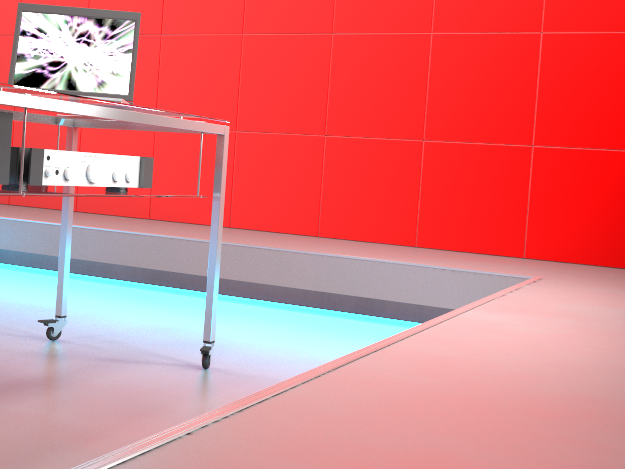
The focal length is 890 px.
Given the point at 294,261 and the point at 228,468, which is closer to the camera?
the point at 228,468

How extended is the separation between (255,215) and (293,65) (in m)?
0.78

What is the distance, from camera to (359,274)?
343 cm

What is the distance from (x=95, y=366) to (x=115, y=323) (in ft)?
2.15

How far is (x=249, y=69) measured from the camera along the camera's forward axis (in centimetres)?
450

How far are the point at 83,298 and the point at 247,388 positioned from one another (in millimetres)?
1453

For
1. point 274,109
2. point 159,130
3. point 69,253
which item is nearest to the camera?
point 159,130

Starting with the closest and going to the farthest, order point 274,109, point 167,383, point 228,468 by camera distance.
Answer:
point 228,468 < point 167,383 < point 274,109

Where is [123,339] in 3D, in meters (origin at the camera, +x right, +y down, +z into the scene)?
(-0.59, 0.33, 2.78)

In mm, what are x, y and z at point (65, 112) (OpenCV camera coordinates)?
(-513, -253, 1819)

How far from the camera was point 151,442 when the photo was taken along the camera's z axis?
0.98m

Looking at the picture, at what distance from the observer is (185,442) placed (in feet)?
3.28

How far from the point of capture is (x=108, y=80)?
2.39 m

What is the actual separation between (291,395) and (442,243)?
9.68 feet

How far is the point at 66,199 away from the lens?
105 inches

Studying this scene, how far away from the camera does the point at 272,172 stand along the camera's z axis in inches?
176

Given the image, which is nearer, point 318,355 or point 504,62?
point 318,355

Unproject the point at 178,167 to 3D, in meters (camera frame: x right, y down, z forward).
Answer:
(-0.71, -0.36, 4.69)

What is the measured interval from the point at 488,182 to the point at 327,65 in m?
0.98

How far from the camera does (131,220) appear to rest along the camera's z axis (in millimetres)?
4610

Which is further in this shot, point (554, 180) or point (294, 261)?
point (554, 180)

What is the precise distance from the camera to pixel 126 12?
7.98 ft

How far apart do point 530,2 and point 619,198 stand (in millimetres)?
943
